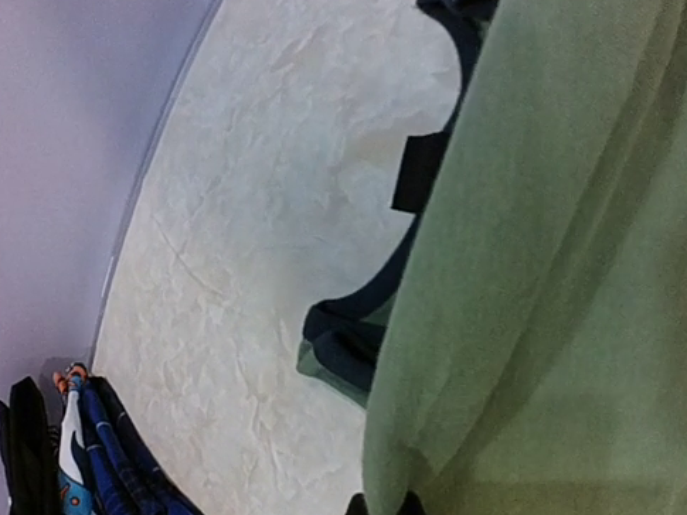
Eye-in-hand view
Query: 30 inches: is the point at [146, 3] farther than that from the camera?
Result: No
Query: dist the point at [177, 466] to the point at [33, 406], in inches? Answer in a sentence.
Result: That's roughly 6.3 inches.
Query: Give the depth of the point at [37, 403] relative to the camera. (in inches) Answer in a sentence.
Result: The camera is 14.7 inches from the point at [37, 403].
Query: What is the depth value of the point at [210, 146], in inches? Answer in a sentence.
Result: It's 13.4 inches away.
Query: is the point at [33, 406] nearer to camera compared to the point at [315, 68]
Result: No
